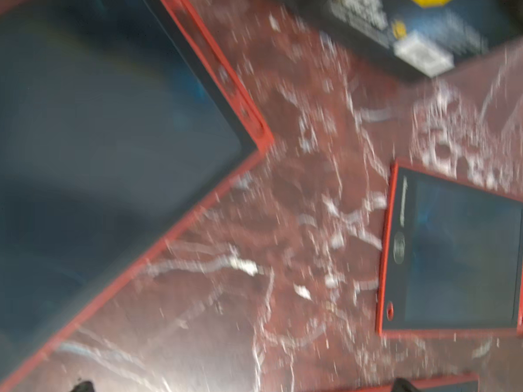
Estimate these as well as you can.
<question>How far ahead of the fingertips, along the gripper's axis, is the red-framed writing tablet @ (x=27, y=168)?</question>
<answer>0.091 meters</answer>
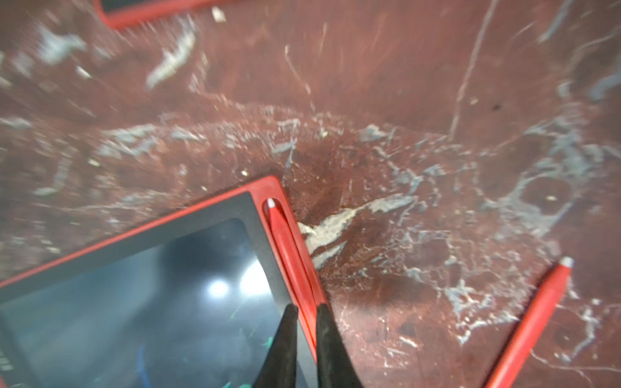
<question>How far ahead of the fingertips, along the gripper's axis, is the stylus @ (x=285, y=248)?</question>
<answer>0.023 meters</answer>
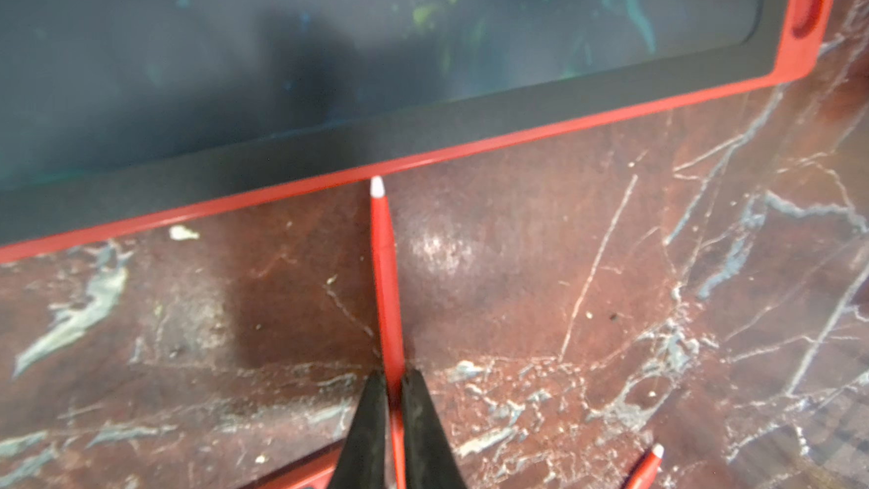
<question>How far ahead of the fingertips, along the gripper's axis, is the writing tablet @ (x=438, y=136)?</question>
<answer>0.011 meters</answer>
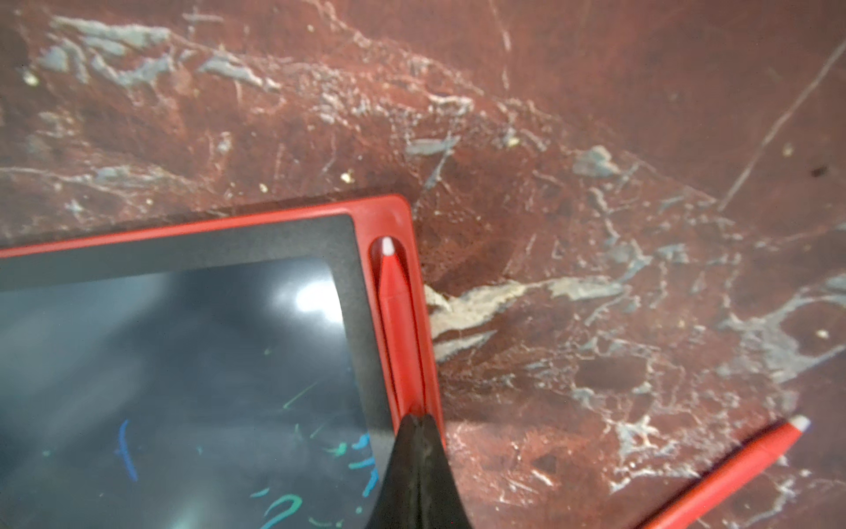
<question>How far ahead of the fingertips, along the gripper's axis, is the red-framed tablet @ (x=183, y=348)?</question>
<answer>0.010 meters</answer>
